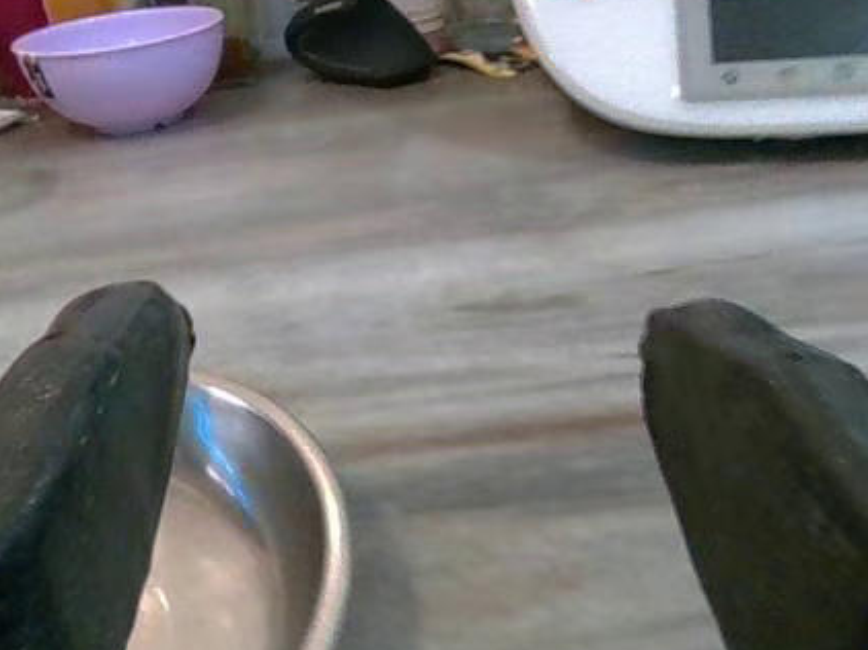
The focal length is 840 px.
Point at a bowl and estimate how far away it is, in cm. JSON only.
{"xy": [122, 73], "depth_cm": 50.5}
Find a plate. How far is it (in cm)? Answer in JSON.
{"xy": [241, 607], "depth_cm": 18.0}
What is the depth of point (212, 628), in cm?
18.0
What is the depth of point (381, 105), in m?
0.539
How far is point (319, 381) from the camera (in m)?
0.273
